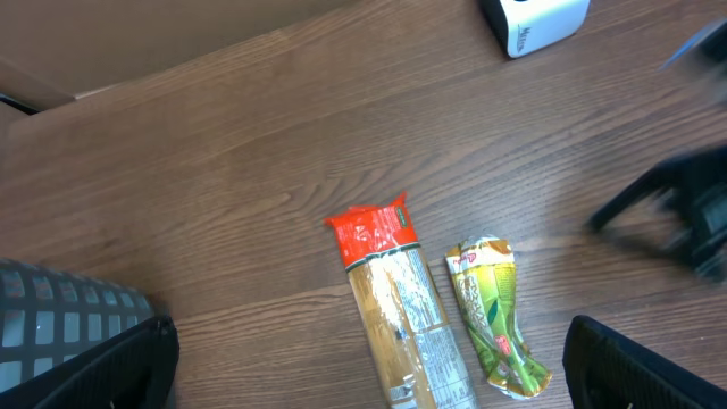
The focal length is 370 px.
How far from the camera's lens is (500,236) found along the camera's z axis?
38.5cm

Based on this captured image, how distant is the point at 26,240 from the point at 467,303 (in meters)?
0.62

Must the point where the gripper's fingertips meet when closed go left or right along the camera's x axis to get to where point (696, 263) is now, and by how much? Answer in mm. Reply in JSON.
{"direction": "right", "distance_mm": 174}

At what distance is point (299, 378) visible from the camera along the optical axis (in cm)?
39.2

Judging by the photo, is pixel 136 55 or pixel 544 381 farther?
pixel 136 55

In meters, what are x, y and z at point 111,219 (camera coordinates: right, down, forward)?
(-0.353, 0.020, 0.509)

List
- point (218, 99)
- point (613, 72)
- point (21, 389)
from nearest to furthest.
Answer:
point (21, 389) < point (613, 72) < point (218, 99)

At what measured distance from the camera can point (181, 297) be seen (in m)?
0.45

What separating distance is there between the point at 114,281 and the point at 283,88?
34.0cm

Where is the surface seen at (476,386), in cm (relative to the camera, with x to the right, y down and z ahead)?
(10.7, 17.4, 35.1)

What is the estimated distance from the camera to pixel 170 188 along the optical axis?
1.643 ft

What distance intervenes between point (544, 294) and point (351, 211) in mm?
215

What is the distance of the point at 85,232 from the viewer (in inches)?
20.21

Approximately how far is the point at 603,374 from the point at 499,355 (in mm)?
278

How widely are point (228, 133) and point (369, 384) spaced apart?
0.36 metres

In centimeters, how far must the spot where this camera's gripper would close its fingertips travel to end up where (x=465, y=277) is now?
26.1

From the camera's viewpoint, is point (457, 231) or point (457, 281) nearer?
point (457, 281)

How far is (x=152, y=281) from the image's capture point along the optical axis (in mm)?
467

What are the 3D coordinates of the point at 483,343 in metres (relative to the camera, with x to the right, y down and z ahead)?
(0.108, 0.126, 0.336)

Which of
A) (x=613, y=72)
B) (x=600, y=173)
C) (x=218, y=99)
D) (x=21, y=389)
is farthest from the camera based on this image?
(x=218, y=99)

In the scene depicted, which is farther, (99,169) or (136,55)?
(136,55)

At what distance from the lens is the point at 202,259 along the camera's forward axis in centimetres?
45.8

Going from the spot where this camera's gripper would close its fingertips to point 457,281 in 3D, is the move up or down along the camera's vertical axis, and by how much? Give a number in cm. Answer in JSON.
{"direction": "down", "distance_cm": 3.7}

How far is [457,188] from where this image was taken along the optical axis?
411mm

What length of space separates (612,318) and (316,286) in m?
0.30

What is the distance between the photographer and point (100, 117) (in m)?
0.57

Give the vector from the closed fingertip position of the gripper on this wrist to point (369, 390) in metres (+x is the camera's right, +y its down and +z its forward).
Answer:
(0.005, 0.154, 0.278)
